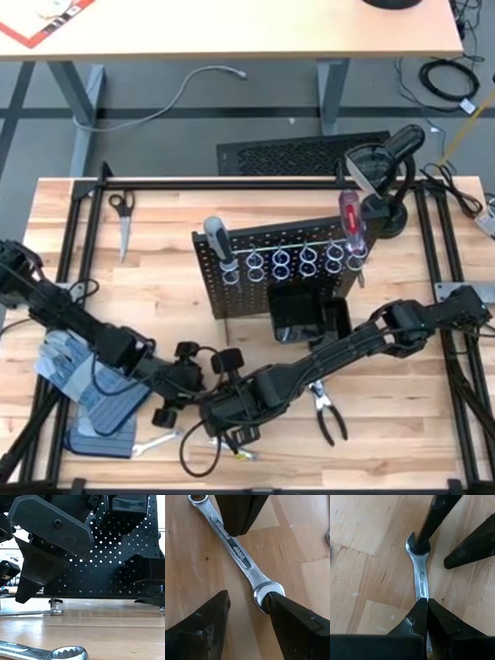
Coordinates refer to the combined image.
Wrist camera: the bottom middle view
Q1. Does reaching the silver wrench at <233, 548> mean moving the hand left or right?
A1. left

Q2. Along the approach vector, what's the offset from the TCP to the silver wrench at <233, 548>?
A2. 1.6 centimeters

